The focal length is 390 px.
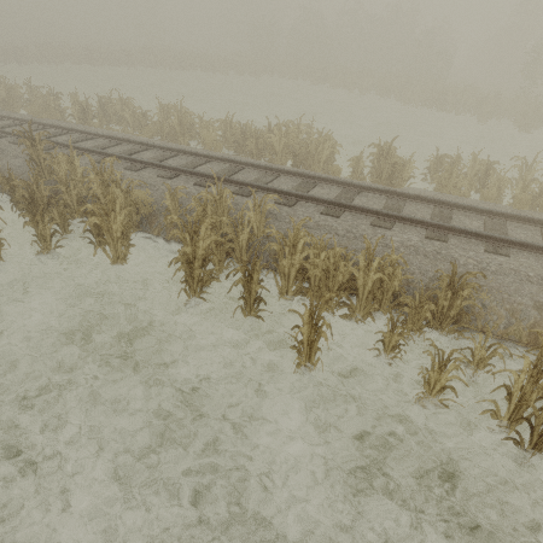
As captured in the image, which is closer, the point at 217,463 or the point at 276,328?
the point at 217,463

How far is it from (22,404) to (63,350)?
3.71 ft

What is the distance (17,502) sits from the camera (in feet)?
15.0

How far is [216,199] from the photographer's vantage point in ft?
27.6

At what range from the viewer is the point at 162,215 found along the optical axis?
953cm

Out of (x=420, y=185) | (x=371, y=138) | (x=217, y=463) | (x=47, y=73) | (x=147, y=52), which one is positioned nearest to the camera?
(x=217, y=463)

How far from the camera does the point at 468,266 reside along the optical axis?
7737 mm

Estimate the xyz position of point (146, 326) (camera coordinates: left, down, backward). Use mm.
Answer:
(2323, 1029, -7275)

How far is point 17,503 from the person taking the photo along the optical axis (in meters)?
4.56

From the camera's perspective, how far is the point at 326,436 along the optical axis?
214 inches

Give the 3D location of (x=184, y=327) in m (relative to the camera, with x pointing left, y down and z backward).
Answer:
(1.63, 1.06, -7.30)

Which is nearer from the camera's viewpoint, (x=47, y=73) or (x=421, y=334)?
(x=421, y=334)

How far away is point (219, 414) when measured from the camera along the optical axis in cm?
569

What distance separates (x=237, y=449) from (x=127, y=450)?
1450mm

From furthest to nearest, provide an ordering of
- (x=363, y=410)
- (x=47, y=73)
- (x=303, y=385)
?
(x=47, y=73) > (x=303, y=385) > (x=363, y=410)

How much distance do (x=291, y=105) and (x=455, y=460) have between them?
1098 inches

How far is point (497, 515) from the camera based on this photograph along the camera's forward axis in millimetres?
4591

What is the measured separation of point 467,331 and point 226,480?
4682 millimetres

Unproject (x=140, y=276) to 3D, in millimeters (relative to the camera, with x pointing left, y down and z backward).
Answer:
(2899, 125, -8665)

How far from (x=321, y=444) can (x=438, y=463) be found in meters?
1.58

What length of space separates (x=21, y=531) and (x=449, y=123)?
27.6m

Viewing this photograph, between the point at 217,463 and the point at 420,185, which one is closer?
the point at 217,463
